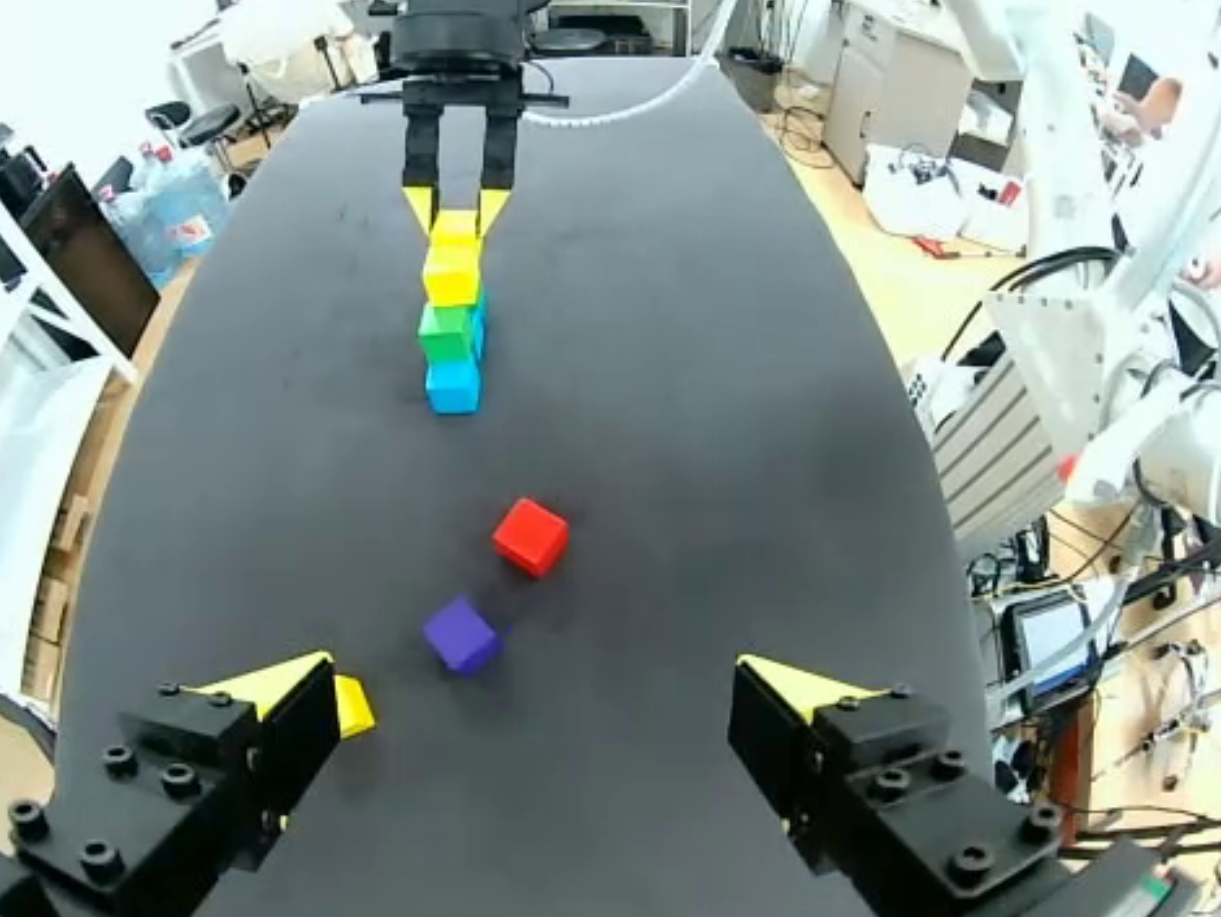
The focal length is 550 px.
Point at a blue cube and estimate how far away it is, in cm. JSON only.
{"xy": [450, 380], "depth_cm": 35.9}
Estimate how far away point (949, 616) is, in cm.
27.4
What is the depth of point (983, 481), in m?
0.543
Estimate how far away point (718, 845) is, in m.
0.233
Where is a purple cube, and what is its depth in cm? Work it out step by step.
Position in the image: (458, 632)
Edges: (439, 613), (484, 664)
Span in the image = sqrt((484 - 439)**2 + (664 - 613)**2) = 68 px
Actual span ~ 3.7 cm
Depth = focal length * actual span / span in the image = 550 * 3.7 / 68 = 29.9 cm
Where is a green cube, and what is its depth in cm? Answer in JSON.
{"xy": [445, 328], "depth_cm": 34.2}
